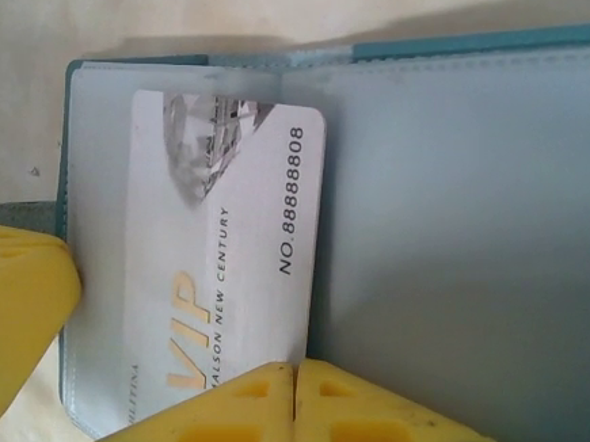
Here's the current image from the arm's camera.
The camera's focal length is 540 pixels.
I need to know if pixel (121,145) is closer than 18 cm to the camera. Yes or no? Yes
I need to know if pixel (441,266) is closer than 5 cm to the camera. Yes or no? No
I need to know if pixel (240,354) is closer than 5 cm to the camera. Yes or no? No
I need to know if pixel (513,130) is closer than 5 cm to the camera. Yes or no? No
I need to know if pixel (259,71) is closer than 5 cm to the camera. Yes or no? No
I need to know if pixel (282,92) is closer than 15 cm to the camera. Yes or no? Yes
